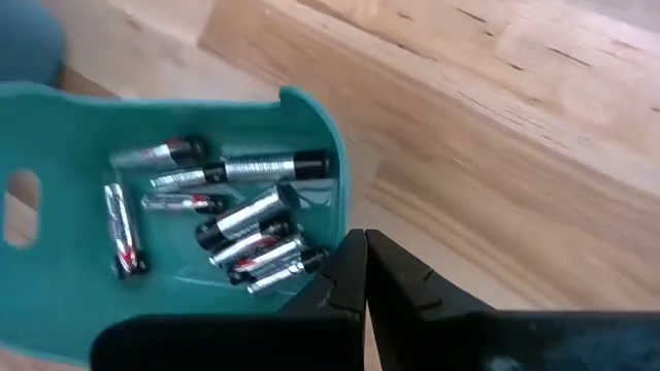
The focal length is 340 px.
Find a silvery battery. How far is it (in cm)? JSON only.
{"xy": [129, 263], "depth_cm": 16.7}
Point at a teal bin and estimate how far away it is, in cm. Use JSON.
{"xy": [65, 297], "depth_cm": 16.6}
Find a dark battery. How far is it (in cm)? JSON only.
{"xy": [179, 153], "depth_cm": 16.3}
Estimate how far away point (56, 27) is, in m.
0.196
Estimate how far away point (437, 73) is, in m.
0.154
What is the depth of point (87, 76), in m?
0.194
